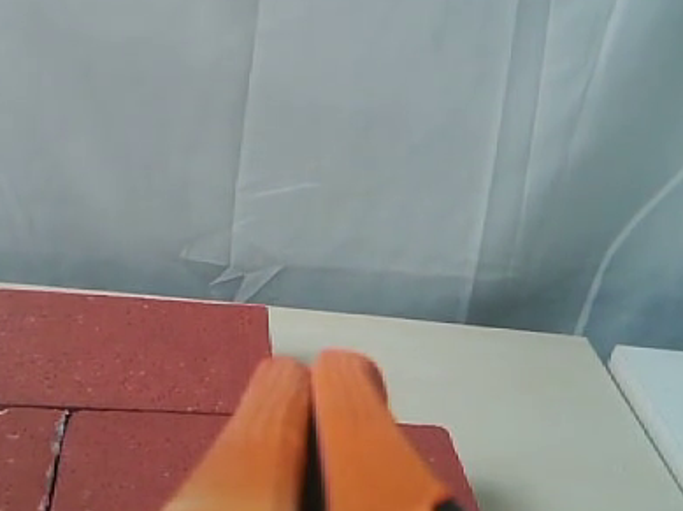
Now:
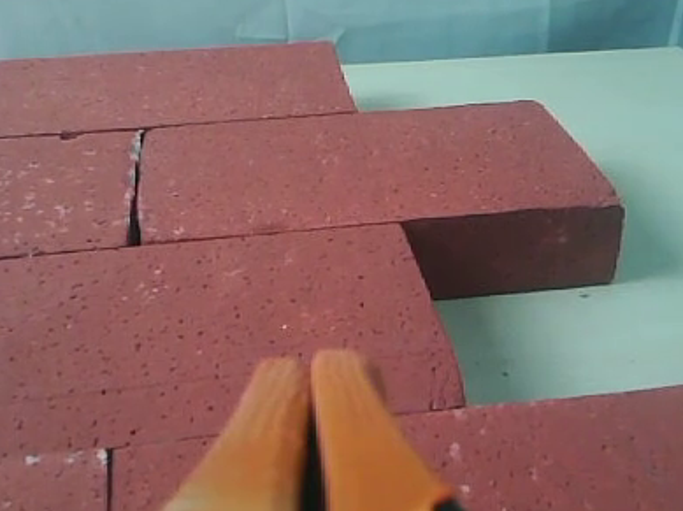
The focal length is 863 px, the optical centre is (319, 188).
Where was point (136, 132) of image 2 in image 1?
[62, 412]
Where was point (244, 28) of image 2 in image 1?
[189, 251]
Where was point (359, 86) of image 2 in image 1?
[286, 339]
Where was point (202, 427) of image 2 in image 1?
out of view
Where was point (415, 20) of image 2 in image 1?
[350, 268]
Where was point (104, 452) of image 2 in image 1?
out of view
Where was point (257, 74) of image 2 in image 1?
[190, 347]
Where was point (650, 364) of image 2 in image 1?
out of view
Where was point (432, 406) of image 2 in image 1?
out of view
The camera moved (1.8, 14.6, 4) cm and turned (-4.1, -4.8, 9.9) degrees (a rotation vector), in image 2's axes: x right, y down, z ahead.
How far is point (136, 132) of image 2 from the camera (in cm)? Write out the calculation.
Match in image 1: (62, 412)
Lens distortion: small
Corrected for the turn = (62, 412) rotated by (4.1, 4.8, -9.9) degrees = (178, 377)
Parallax in y = 377 - 132 = 245 px
Pixels from centre = 377 - 188 = 189 px
Depth = (focal length · move down - pixels from centre · move ahead) / parallax = (863 · 14.6 - 189 · 4) / 245 = (12599.8 - 756) / 245 = 11843.8 / 245 = 48.3 cm
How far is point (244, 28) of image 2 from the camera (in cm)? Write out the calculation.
Match in image 1: (189, 251)
Lens distortion: small
Corrected for the turn = (189, 251) rotated by (4.1, 4.8, -9.9) degrees = (269, 204)
Parallax in y = 204 - 28 = 176 px
Pixels from centre = 204 - 188 = 16 px
Depth = (focal length · move down - pixels from centre · move ahead) / parallax = (863 · 14.6 - 16 · 4) / 176 = (12599.8 - 64) / 176 = 12535.8 / 176 = 71.2 cm
